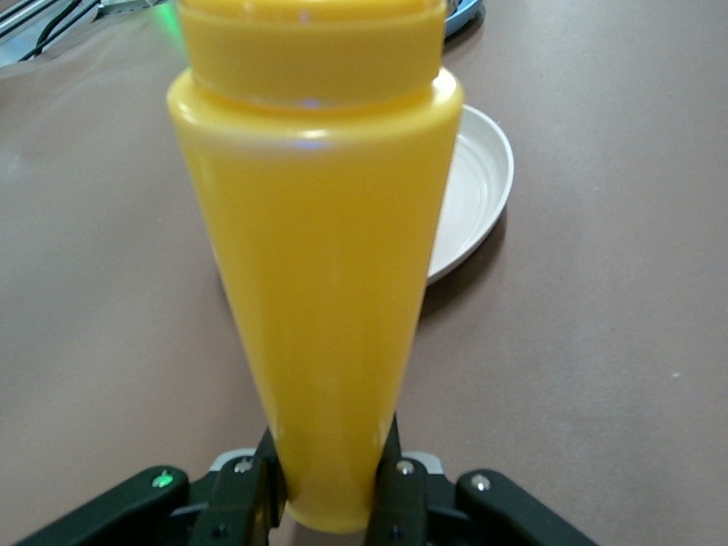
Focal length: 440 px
Give the depth of point <465, 367> relative to the camera.
About 8.4 inches.
Judging from the image, how far is point <40, 89> from point <673, 67>?
About 32.7 inches.
Which of these two is further from the camera: point <42, 494>, point <400, 364>?
Point <42, 494>.
I'd like to know the distance between point <493, 496> and point <465, 367>.
About 4.4 inches.
How far is point <42, 494> away from point <680, 42>?
About 20.3 inches.
please estimate depth for point <680, 42>
About 13.2 inches.
Estimate how far from the lens point <493, 496> is.
About 4.1 inches.
